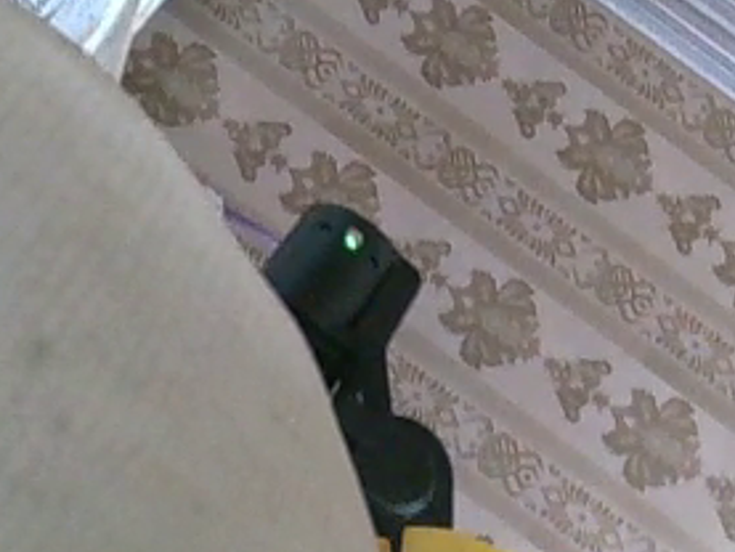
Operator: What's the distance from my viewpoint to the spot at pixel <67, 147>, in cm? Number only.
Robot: 5.8
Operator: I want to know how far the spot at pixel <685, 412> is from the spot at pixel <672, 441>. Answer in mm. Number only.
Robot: 22
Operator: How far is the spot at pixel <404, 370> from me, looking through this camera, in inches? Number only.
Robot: 27.2
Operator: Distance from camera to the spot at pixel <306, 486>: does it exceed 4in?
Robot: no
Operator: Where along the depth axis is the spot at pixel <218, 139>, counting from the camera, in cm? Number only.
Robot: 69.5
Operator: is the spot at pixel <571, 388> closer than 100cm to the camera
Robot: yes
